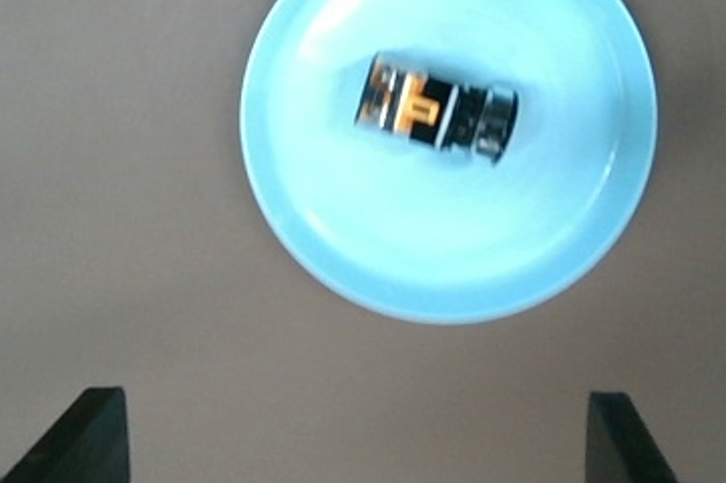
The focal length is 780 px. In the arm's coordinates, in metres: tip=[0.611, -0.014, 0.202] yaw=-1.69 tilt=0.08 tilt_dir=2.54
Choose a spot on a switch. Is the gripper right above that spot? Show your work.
Switch: at (439, 109)
Where the gripper would land: (401, 201)
Gap right in the picture ≈ 0.018 m
Gap up in the picture ≈ 0.048 m
Picture right, in the arm's axes = (cos(yaw), sin(yaw)) = (cos(-1.69), sin(-1.69)) = (-0.119, -0.993)
Picture up, in the arm's axes = (-sin(yaw), cos(yaw)) = (0.993, -0.119)
Move = gap right × picture right + gap up × picture up = 0.018 × (-0.119, -0.993) + 0.048 × (0.993, -0.119) = (0.046, -0.024) m
New position = tip + move = (0.611, -0.014) + (0.046, -0.024) = (0.657, -0.038) m
Length of the move = √(0.046² + (-0.024)²) = 0.052 m
Lined up (within 0.02 m)? 0.052 ≥ 0.02, so no
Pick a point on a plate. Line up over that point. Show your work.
Plate: at (564, 232)
Where the gripper would land: (401, 201)
Gap right in the picture ≈ 0.076 m
Gap up in the picture ≈ -0.015 m
Picture right, in the arm's axes = (cos(yaw), sin(yaw)) = (cos(-1.69), sin(-1.69)) = (-0.119, -0.993)
Picture up, in the arm's axes = (-sin(yaw), cos(yaw)) = (0.993, -0.119)
Move = gap right × picture right + gap up × picture up = 0.076 × (-0.119, -0.993) + (-0.015) × (0.993, -0.119) = (-0.024, -0.074) m
New position = tip + move = (0.611, -0.014) + (-0.024, -0.074) = (0.587, -0.088) m
Length of the move = √((-0.024)² + (-0.074)²) = 0.078 m
Lined up before moving (within 0.02 m)? 0.078 ≥ 0.02, so no
